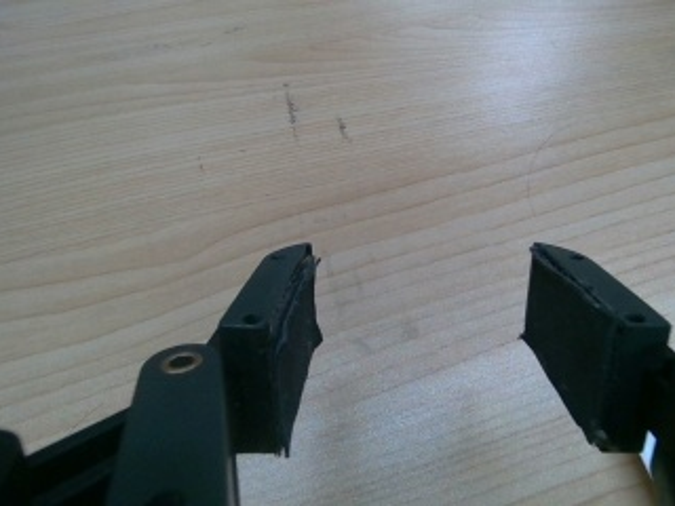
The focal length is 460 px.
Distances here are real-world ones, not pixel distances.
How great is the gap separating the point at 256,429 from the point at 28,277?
145mm

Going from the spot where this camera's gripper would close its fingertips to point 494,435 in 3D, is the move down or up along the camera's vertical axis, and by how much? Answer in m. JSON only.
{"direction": "down", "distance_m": 0.046}

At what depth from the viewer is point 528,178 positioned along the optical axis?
18.2cm

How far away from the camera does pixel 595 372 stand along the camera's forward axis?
74mm

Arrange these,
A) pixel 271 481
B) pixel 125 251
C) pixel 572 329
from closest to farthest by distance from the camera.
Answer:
pixel 572 329
pixel 271 481
pixel 125 251

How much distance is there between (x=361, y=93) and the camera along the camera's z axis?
21.8 centimetres

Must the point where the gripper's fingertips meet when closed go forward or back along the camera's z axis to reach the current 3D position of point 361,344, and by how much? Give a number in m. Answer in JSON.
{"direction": "forward", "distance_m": 0.039}

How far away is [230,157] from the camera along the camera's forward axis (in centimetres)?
20.4

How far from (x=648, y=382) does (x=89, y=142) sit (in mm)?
230

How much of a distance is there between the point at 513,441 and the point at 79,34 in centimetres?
29.4

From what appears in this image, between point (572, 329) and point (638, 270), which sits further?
point (638, 270)

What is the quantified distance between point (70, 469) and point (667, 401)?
87 mm

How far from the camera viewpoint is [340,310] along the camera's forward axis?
0.159m

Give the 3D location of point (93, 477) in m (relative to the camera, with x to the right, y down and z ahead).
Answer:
(-0.033, 0.031, 0.066)

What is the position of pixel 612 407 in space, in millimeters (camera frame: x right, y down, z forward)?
(46, 26, 72)

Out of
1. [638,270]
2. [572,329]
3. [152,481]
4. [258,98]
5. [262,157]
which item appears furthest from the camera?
[258,98]

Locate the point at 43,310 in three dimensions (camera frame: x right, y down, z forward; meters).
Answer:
(-0.104, 0.021, 0.171)

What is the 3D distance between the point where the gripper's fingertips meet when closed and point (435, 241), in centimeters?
6.2

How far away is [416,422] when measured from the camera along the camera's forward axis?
13.6cm

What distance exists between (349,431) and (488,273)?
7.2 centimetres

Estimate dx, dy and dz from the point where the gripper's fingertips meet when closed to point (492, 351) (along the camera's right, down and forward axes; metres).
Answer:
(0.031, 0.024, 0.033)

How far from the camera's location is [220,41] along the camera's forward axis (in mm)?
251

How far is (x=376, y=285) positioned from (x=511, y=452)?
6.8 centimetres

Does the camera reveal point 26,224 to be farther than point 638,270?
Yes

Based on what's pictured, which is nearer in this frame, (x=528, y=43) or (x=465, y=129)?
(x=465, y=129)

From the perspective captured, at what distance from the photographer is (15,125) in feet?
0.745

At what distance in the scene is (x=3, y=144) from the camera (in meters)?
0.220
